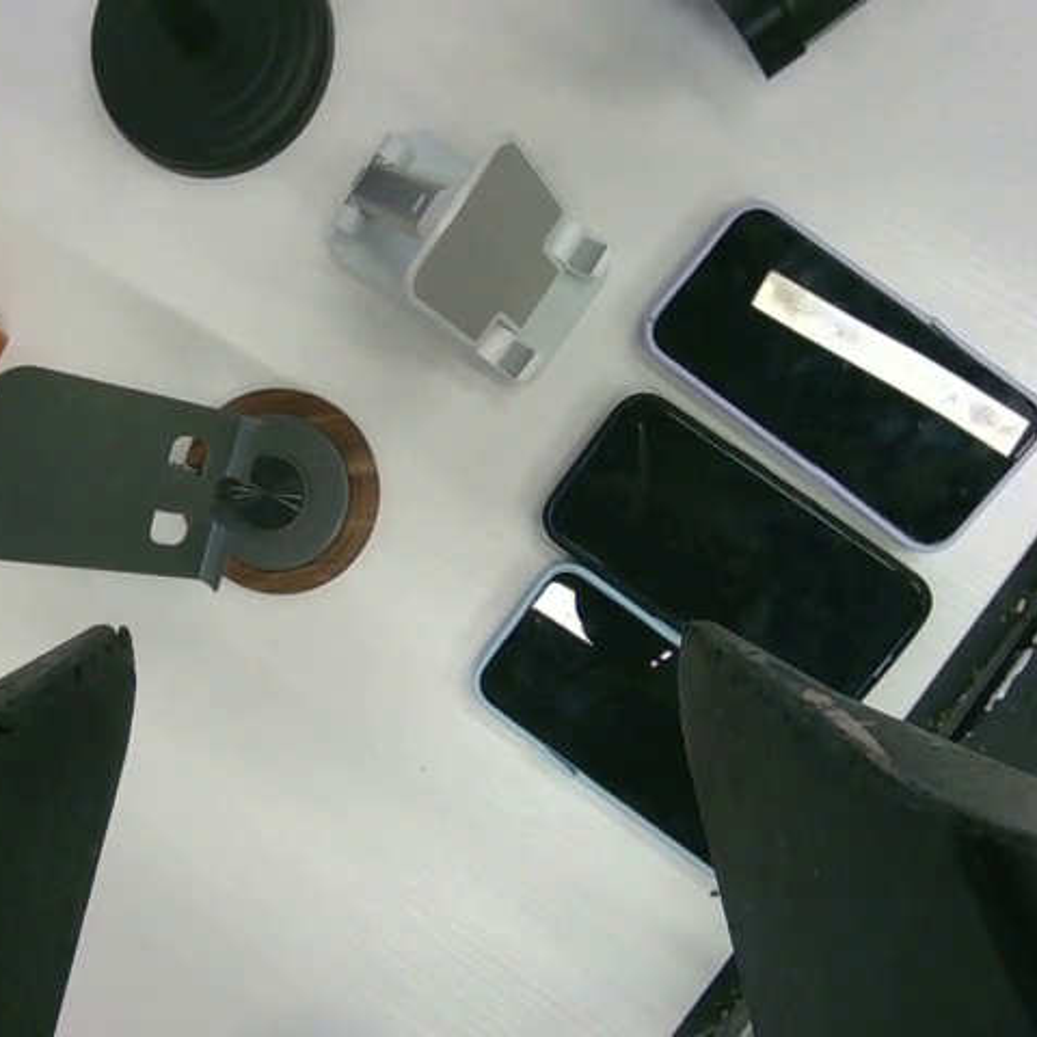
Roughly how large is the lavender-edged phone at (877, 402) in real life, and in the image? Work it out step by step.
Actual span ≈ 14.8 cm
Opposite edges: (691, 263), (994, 489)
Span in pixels = √((994 − 691)² + (489 − 263)²) = 378 px
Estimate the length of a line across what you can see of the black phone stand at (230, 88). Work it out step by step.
Actual span ≈ 10.5 cm
Opposite edges: (98, 88), (325, 88)
Span in pixels = 325 − 98 = 227 px
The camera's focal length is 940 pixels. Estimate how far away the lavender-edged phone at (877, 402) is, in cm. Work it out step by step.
Distance = focal length × actual span ÷ span in pixels = 940 × 14.8 ÷ 378 = 36.8 cm
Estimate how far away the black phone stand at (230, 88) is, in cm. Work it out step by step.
Distance = focal length × actual span ÷ span in pixels = 940 × 10.5 ÷ 227 = 43.5 cm
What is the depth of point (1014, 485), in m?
0.37
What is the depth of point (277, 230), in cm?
42.2
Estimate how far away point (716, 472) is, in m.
0.38
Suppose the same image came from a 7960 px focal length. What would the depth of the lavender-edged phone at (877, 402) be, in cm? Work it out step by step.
Distance = focal length × actual span ÷ span in pixels = 7960 × 14.8 ÷ 378 = 311.7 cm
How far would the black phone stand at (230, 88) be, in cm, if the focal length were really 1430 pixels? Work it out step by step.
Distance = focal length × actual span ÷ span in pixels = 1430 × 10.5 ÷ 227 = 66.1 cm
